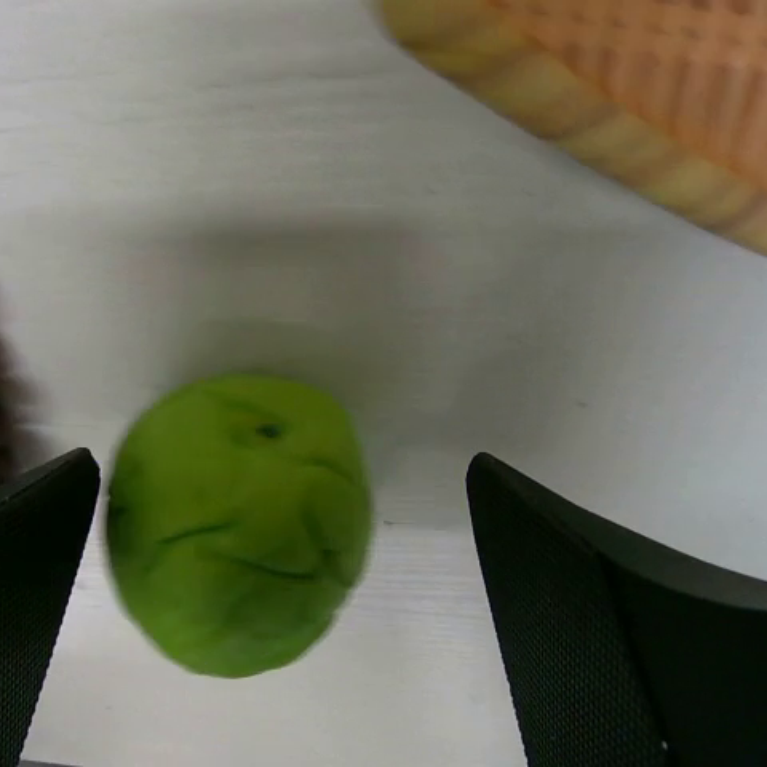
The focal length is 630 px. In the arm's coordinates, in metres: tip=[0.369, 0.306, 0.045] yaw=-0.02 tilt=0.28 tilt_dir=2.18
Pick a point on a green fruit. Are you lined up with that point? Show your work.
Green fruit: at (240, 499)
Where the gripper would land: (280, 462)
Gap right in the image ≈ -0.003 m
Gap up in the image ≈ 0.011 m, ignoring height (the point only appears below the landing spot because of the viewpoint)
Image right, in the arm's axes = (cos(yaw), sin(yaw)) = (cos(-0.02), sin(-0.02)) = (1.000, -0.020)
Image up, in the arm's axes = (-sin(yaw), cos(yaw)) = (0.020, 1.000)
Move = gap right × image right + gap up × image up = -0.003 × (1.000, -0.020) + 0.011 × (0.020, 1.000) = (-0.003, 0.011) m
New position = tip + move = (0.369, 0.306) + (-0.003, 0.011) = (0.366, 0.317) m
Length of the move = √((-0.003)² + 0.011²) = 0.011 m
Lined up (within 0.02 m)? 0.011 < 0.02, so yes
